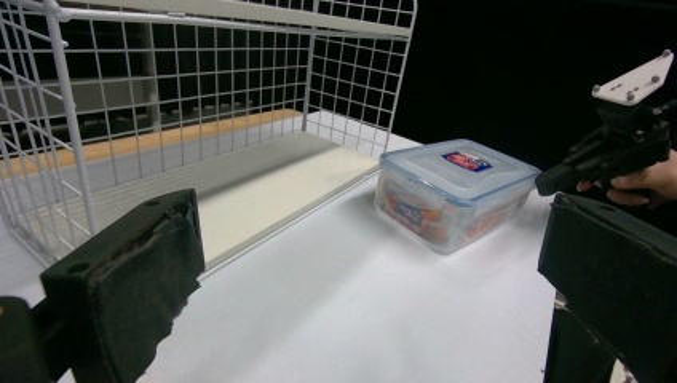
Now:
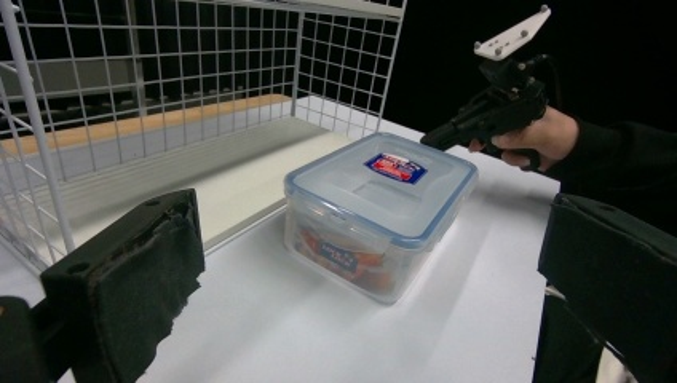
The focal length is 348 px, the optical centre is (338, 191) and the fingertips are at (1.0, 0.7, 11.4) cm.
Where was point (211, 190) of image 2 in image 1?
[228, 203]
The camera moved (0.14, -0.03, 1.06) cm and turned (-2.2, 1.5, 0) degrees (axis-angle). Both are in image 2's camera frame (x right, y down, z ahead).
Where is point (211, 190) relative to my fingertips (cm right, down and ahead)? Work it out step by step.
Match in image 1: (228, 203)
Lens distortion: small
Corrected for the turn = (228, 203) rotated by (2.2, -1.5, 0) degrees = (218, 190)
Disparity in x = 218 - 211 = 7 px, too small to triangulate
Depth ≈ 34.2 cm
Right of the camera = (x - centre x) * depth / focal length = (211 - 338) * 34.2 / 348 = -12.5 cm
Down from the camera = (y - centre y) * depth / focal length = (190 - 191) * 34.2 / 348 = -0.1 cm
From the fingertips = (right, down, depth) - fingertips = (-12.5, -0.1, 34.2) - (1.0, 0.7, 11.4) = (-13.5, -0.8, 22.8) cm
Would the fingertips close on that exact spot? no
